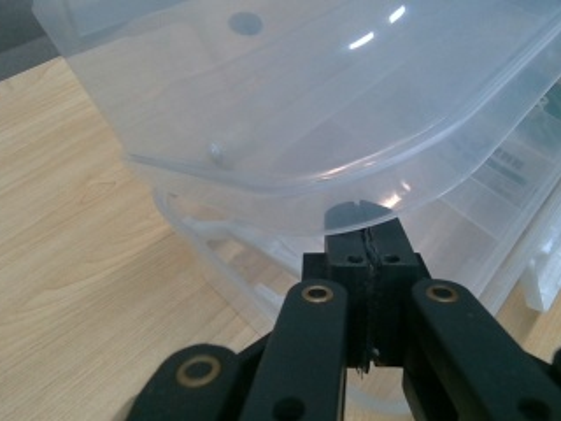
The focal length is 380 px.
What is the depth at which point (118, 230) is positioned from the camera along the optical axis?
1.028 feet

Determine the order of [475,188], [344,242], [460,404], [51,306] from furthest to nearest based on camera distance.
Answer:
[475,188], [51,306], [344,242], [460,404]

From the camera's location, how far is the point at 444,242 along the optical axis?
313mm

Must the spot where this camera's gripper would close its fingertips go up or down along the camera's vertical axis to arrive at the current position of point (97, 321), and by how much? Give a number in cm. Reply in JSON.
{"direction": "down", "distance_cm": 6.9}

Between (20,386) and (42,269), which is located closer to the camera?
(20,386)

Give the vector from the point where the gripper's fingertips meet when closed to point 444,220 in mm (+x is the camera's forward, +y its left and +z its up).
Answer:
(213, -125, -1)

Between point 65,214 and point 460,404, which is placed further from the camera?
point 65,214

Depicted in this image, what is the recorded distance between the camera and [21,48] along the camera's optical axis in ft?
4.397

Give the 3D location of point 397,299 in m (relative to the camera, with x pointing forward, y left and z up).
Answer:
(0.079, -0.025, -0.019)

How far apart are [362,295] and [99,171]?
321 mm

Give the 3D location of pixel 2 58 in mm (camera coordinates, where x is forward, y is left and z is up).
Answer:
(1310, 888, 488)

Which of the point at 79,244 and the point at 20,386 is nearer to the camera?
the point at 20,386

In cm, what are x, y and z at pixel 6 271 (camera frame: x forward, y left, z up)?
(29.5, 19.8, -4.4)

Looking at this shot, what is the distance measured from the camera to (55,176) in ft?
1.122

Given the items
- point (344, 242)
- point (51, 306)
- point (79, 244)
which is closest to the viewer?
point (344, 242)

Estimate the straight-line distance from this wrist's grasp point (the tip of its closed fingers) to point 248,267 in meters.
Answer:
0.192

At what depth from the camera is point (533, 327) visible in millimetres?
266

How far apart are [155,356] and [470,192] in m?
0.293

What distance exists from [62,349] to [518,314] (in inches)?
12.74

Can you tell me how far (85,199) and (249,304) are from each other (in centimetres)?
16.6

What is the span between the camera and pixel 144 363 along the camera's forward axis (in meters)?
0.258

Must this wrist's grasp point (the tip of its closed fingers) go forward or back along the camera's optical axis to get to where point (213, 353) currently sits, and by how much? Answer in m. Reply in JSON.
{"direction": "back", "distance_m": 0.050}

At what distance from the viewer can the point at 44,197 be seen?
1.084 feet

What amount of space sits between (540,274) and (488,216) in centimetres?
11.4

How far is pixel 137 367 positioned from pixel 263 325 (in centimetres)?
8.5

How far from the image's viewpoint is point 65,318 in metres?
0.276

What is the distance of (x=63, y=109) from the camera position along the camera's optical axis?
15.14 inches
